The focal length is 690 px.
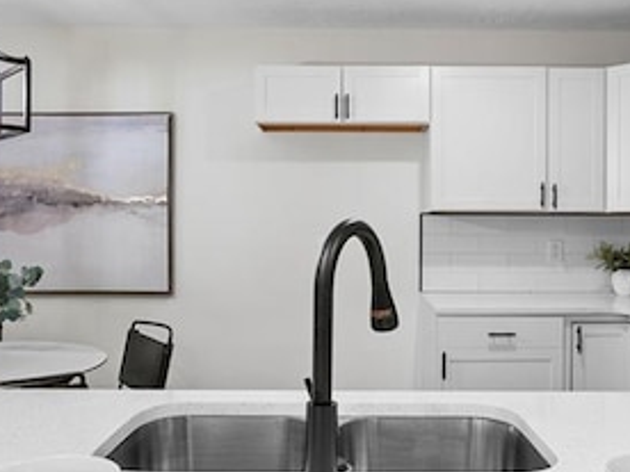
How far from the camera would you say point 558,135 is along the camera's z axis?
3527 mm

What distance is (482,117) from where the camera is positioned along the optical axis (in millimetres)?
3562

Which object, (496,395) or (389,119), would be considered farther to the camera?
(389,119)

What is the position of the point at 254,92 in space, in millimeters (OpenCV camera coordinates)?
(-319, -789, 3842)

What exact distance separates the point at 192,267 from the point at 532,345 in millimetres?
1955

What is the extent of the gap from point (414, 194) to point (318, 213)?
0.56 metres

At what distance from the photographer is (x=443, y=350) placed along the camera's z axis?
129 inches

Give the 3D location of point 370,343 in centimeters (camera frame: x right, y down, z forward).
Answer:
(33, 62, 397)

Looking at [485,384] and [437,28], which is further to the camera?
[437,28]

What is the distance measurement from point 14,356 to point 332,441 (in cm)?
250

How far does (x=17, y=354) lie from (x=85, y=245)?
3.42 ft

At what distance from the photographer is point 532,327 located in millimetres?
3227

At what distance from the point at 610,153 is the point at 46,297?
3.21 m

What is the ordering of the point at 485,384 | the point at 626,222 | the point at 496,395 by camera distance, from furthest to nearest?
the point at 626,222 → the point at 485,384 → the point at 496,395

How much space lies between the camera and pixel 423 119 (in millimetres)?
3601

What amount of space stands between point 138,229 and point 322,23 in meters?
1.56

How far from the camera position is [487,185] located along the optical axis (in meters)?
3.56

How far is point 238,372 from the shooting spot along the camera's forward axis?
404cm

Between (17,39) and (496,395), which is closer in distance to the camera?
(496,395)

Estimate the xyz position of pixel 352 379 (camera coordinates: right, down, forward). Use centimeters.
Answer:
(23, 83, 400)

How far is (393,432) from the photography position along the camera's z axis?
4.67 feet

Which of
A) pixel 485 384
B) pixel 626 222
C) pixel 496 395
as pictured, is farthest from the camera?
pixel 626 222

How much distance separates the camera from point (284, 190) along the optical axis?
4.02m
